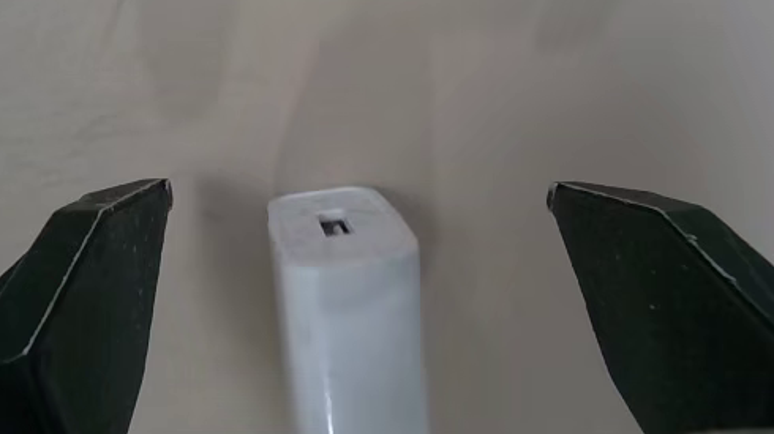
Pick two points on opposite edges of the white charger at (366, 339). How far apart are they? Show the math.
True span ≈ 2.1 cm
Edges: (285, 350), (420, 333)
Span in the image = √((420 − 285)² + (350 − 333)²) = 136 px
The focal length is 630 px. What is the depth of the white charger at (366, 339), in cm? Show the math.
Distance from the camera = focal length × true span ÷ span in the image = 630 × 2.1 ÷ 136 = 9.7 cm
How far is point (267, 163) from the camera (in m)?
0.120
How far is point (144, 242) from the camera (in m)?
0.093
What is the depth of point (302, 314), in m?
0.090
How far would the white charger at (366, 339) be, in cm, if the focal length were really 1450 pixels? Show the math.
Distance from the camera = focal length × true span ÷ span in the image = 1450 × 2.1 ÷ 136 = 22.4 cm
